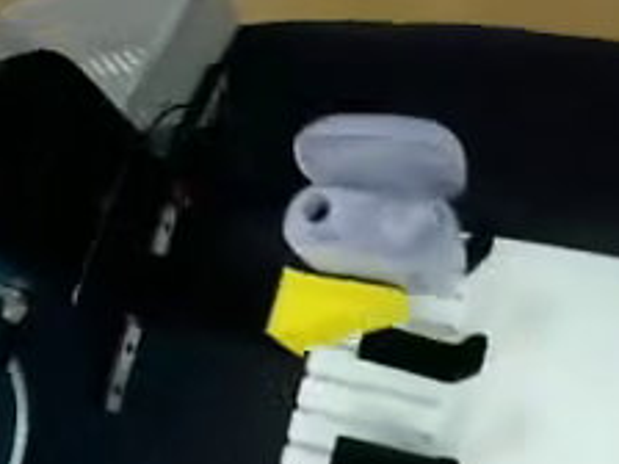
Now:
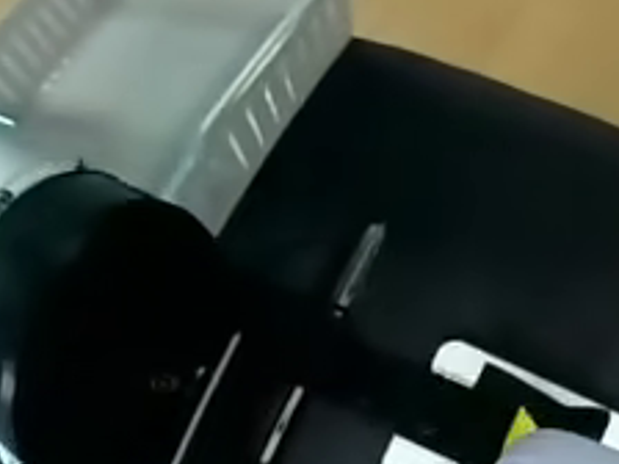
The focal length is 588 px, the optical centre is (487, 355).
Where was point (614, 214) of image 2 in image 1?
[483, 88]
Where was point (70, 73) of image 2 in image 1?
hidden
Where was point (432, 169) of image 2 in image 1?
[321, 99]
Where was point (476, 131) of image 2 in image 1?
[353, 61]
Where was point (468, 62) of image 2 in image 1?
hidden
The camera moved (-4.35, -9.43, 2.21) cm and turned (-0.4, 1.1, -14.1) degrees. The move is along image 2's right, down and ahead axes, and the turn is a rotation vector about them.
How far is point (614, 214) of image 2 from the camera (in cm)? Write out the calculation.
Match in image 1: (483, 88)
Lens distortion: too large to triangulate
Estimated depth ≈ 35.1 cm
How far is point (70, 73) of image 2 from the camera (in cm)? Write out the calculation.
Match in image 1: hidden, so can't triangulate
Estimated depth ≈ 39.7 cm
